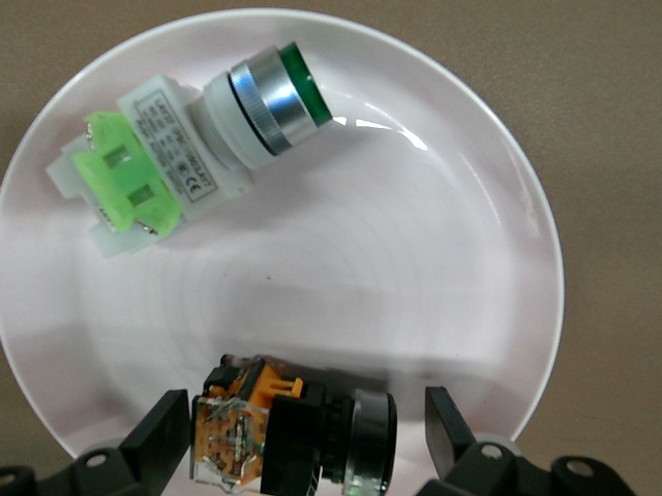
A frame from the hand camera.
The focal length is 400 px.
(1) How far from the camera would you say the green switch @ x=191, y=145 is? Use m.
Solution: Approximately 0.107 m.
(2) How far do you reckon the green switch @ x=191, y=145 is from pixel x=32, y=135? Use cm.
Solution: It's about 5.1 cm.
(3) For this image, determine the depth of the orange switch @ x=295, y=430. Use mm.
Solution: That's 130 mm.
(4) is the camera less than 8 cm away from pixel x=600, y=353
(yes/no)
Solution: No.
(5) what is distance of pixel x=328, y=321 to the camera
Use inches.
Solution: The camera is 5.9 in from pixel x=328, y=321.
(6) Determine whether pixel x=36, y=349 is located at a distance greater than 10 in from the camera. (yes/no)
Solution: No.
